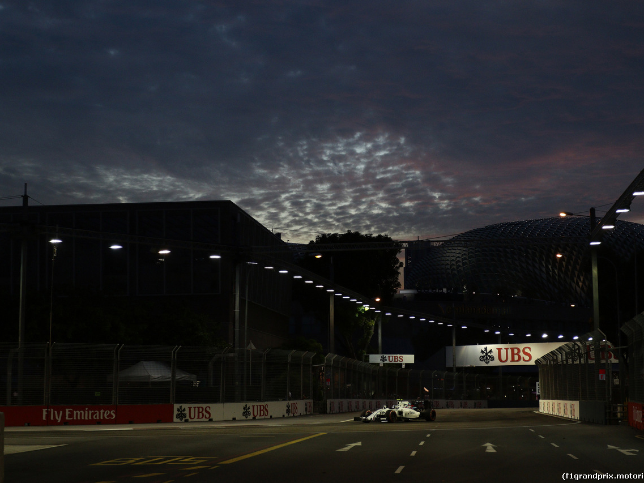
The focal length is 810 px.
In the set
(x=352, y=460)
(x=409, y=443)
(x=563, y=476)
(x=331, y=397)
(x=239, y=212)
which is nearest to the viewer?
(x=563, y=476)

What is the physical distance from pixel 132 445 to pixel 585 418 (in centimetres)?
2220

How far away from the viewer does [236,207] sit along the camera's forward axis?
201 feet

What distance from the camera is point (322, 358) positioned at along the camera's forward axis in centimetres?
5954

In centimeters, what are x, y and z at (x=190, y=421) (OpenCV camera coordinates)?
(-586, 804, 3619)

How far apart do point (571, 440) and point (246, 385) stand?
19519 mm

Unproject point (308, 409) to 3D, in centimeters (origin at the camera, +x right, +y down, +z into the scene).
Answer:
(-75, 968, 4674)

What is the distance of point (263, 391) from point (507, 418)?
13412mm

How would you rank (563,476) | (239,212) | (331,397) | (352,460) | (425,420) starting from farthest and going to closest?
(239,212) → (331,397) → (425,420) → (352,460) → (563,476)

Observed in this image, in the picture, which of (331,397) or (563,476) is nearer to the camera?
(563,476)

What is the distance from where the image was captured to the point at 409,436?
83.3ft

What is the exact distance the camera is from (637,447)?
20159 millimetres

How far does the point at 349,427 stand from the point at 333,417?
461 inches

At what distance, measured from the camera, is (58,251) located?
6079 cm

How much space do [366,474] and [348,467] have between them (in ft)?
4.55

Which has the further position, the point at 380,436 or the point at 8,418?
the point at 8,418

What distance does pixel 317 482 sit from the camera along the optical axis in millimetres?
12823

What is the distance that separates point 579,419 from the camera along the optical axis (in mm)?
37876

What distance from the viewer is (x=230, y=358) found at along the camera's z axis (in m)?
38.3

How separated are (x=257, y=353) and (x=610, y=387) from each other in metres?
16.7

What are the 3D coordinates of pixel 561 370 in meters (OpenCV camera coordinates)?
(13.66, 7.38, 46.04)

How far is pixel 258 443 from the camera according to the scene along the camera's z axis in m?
22.5
